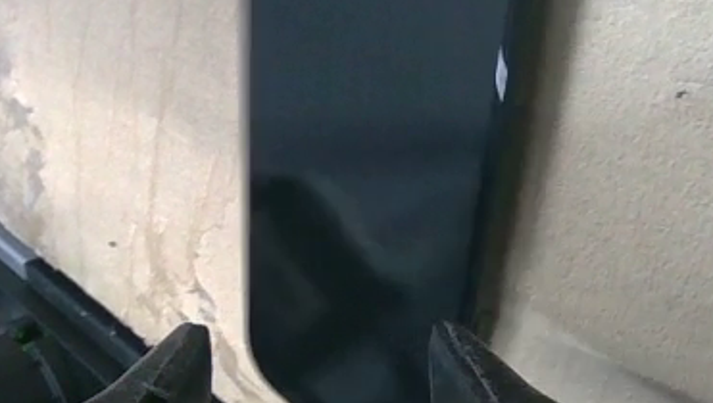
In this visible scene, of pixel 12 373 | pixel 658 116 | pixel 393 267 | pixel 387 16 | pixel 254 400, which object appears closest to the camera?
pixel 658 116

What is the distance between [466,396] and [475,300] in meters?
0.049

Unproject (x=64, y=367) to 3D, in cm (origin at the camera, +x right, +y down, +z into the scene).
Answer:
(-11.2, 6.3, 31.2)

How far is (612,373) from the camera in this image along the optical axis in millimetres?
150

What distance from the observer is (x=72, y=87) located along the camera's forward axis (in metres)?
0.269

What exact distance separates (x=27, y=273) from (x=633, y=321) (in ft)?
0.887

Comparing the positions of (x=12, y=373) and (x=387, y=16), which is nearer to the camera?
(x=387, y=16)

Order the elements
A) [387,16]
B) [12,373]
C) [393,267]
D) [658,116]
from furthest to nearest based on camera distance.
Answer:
[12,373], [393,267], [387,16], [658,116]

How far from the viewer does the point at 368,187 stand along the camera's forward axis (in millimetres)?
169

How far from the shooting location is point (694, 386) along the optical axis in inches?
5.47

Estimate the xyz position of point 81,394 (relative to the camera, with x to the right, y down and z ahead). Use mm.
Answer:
(-105, 74, 311)

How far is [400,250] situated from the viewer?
0.552 feet

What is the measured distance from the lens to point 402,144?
15.9cm

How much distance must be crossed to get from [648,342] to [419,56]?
2.48 inches

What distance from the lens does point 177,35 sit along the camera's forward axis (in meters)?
0.217

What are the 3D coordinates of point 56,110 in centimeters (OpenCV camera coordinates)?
(-10.2, -3.1, 28.2)

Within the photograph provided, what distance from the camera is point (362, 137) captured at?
0.165m

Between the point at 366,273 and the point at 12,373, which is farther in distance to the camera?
the point at 12,373

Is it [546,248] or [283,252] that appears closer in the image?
[546,248]

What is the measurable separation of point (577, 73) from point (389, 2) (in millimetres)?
35

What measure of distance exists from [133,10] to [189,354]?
0.131 metres

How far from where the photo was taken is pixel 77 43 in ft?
0.841

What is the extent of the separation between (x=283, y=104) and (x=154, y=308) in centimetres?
12.2
